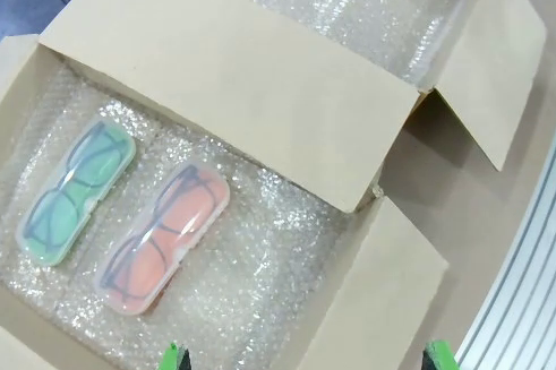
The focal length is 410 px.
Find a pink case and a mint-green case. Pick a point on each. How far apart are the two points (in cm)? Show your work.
Pink case: pixel (167, 241), depth ≈ 39.4 cm
Mint-green case: pixel (76, 194), depth ≈ 39.3 cm
Gap in the image plane ≈ 11.6 cm
Depth gap = 39.4 - 39.3 = 0.1 cm
Straight-line distance = sqrt(gap in the image plane^2 + depth gap^2) = sqrt(11.6^2 + 0.1^2) = 11.6 cm
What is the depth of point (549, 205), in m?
0.584
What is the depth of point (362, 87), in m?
0.349
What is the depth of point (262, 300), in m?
0.394
